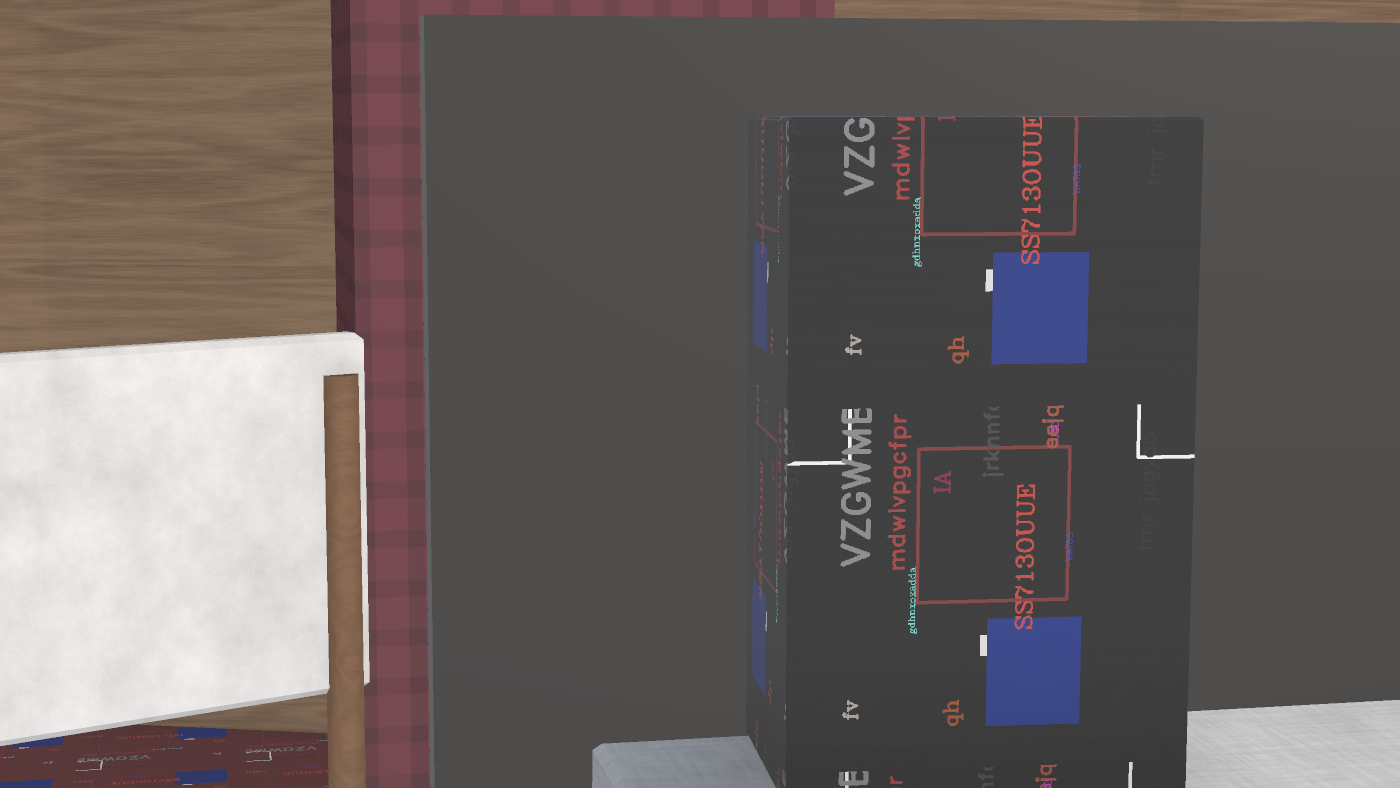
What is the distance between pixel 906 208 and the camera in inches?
19.84

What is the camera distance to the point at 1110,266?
511mm

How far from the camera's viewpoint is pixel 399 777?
270.8 centimetres

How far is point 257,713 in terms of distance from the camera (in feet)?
12.504

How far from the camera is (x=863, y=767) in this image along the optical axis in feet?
1.700

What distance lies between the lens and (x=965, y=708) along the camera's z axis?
51.9 cm

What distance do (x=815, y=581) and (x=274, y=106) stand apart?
328.4 cm

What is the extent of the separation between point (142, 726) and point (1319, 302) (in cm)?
316.4

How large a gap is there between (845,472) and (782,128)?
0.077 metres

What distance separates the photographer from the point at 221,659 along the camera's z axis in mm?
1695

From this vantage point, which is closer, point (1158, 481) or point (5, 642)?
point (1158, 481)

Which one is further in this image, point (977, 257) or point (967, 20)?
point (967, 20)

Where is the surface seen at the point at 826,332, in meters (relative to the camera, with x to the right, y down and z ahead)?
(0.028, -0.013, 0.505)

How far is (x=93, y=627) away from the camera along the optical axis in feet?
5.363

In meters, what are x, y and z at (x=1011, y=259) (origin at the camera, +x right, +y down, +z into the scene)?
(0.068, -0.029, 0.508)

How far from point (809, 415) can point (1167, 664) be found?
0.101 meters

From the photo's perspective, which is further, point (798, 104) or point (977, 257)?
point (798, 104)

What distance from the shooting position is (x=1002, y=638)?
518 mm

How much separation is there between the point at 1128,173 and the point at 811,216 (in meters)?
0.071

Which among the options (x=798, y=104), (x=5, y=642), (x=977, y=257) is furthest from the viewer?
(x=5, y=642)

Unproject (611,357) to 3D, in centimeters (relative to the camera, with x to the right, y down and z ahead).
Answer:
(-3.4, -1.4, 90.2)

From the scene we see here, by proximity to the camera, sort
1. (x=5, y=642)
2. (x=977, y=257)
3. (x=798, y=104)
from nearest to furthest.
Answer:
1. (x=977, y=257)
2. (x=798, y=104)
3. (x=5, y=642)

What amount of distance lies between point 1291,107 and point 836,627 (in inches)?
20.11
